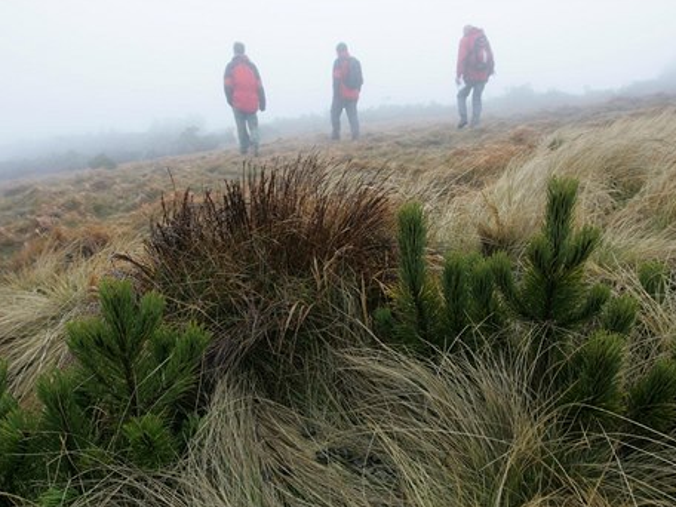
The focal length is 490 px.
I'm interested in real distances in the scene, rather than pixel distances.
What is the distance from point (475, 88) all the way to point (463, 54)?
3.22 ft

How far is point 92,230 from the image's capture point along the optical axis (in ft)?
15.3

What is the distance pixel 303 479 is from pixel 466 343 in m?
0.64

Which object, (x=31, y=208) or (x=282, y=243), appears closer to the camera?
(x=282, y=243)

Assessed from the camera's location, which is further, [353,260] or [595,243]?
[353,260]

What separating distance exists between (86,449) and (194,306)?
0.75 m

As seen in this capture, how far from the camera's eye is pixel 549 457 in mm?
1236

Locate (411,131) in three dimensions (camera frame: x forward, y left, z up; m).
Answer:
(15.40, -2.30, 3.85)

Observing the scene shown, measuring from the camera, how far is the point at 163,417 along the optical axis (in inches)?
50.4

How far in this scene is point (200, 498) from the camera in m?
1.28

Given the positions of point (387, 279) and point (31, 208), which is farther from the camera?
point (31, 208)

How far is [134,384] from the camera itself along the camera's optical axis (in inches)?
45.3

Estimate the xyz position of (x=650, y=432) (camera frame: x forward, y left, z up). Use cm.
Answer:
(123, -78, -45)

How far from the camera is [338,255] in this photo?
2.07 meters

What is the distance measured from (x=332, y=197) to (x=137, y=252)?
4.75ft

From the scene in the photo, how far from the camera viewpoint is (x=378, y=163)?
6.63 m

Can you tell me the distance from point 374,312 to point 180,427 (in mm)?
811

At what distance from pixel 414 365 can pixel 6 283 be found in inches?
152

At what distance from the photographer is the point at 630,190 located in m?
3.70

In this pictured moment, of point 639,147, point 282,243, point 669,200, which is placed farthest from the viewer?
point 639,147

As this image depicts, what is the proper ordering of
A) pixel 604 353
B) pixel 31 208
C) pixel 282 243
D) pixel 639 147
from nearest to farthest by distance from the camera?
pixel 604 353, pixel 282 243, pixel 639 147, pixel 31 208

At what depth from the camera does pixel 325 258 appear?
209cm

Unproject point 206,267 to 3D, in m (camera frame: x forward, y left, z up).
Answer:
(2.03, 0.54, -0.06)
